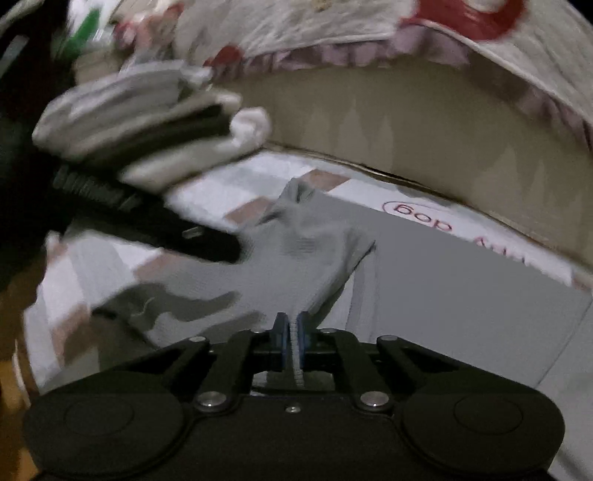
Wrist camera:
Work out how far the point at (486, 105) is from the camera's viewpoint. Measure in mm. Approximately 268mm.
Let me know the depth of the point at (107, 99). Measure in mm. Approximately 291mm.
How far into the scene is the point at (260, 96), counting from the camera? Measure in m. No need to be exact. Approximately 0.53m.
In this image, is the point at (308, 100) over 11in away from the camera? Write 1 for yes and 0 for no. 1
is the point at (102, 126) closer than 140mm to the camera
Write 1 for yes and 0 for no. 0
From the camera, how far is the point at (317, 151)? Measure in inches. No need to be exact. Approximately 21in.
